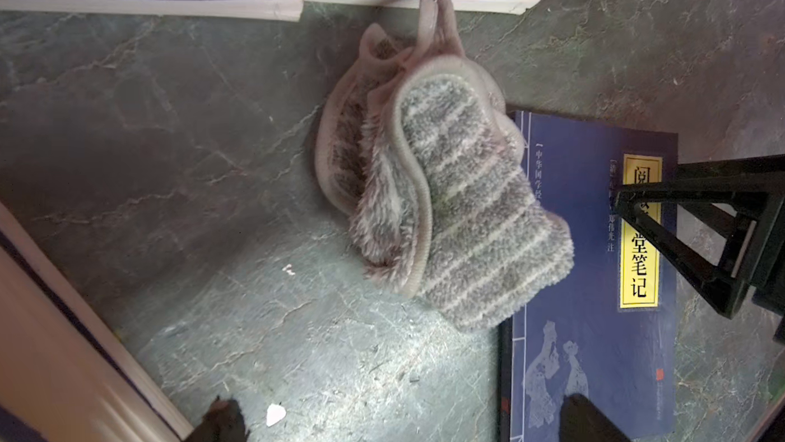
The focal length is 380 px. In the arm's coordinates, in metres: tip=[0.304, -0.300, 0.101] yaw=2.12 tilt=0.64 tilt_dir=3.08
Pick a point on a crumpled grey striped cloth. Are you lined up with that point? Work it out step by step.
Crumpled grey striped cloth: pixel (450, 216)
Where the gripper would land if lowered straight down: (329, 324)
Offset right in the image ~ 0.036 m
Offset up in the image ~ 0.047 m
Image right, in the arm's axes = (cos(yaw), sin(yaw)) = (cos(2.12), sin(2.12)) = (-0.522, 0.853)
Image up, in the arm's axes = (-sin(yaw), cos(yaw)) = (-0.853, -0.522)
Move = offset right * image right + offset up * image up = 0.036 * (-0.522, 0.853) + 0.047 * (-0.853, -0.522) = (-0.059, 0.006) m
Target = tip + move = (0.304, -0.300) + (-0.059, 0.006) = (0.245, -0.294) m
Length of the move = sqrt((-0.059)**2 + 0.006**2) = 0.059 m
Lined up (within 0.02 m)? 0.059 >= 0.02, so no
